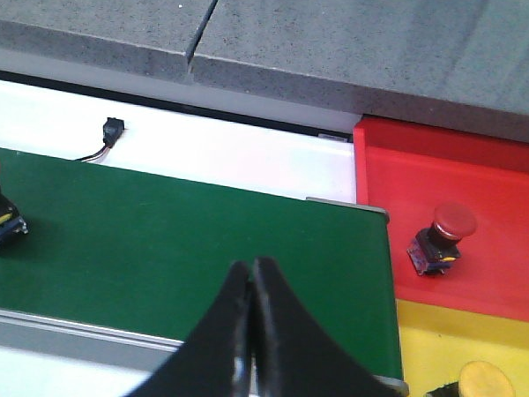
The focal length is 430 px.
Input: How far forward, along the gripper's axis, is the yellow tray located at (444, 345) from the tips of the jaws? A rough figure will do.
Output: 0.22m forward.
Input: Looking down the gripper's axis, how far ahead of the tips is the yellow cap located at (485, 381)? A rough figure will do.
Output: 0.13m from the fingertips.
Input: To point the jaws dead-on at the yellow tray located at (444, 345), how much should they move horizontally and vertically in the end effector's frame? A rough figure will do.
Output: It's 0.17m to the right and 0.21m down.
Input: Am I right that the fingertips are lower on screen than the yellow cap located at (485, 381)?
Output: No.
